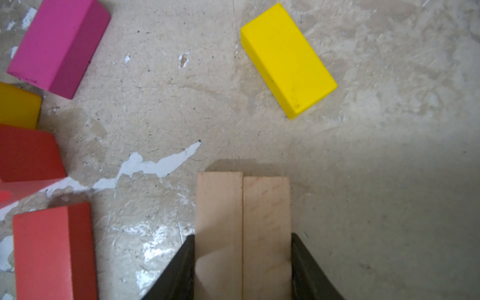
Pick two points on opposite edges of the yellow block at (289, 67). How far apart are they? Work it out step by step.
Actual size ~ 5.7 cm
Endpoints: (256, 18), (314, 103)
Apparent size = sqrt((314 - 256)**2 + (103 - 18)**2) = 103 px
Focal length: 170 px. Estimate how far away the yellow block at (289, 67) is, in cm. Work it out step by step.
Distance = focal length * actual size / apparent size = 170 * 5.7 / 103 = 9.4 cm
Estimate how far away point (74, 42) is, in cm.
10.1
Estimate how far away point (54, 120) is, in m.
0.110
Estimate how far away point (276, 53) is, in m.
0.096
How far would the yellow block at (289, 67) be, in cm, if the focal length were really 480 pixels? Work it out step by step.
Distance = focal length * actual size / apparent size = 480 * 5.7 / 103 = 26.6 cm
